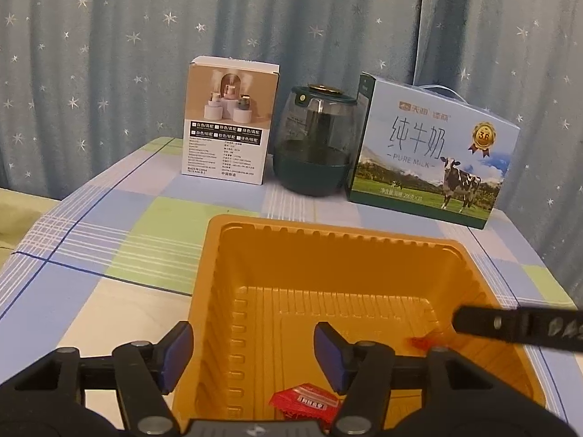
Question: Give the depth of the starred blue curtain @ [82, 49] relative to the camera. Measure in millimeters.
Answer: 618 millimeters.

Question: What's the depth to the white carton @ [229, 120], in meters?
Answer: 0.48 meters.

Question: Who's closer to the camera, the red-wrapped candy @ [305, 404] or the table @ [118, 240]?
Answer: The red-wrapped candy.

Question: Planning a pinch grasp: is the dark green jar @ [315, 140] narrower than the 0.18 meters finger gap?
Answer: Yes.

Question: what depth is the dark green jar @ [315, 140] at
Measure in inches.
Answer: 19 inches.

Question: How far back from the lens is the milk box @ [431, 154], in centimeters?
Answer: 46 centimeters.

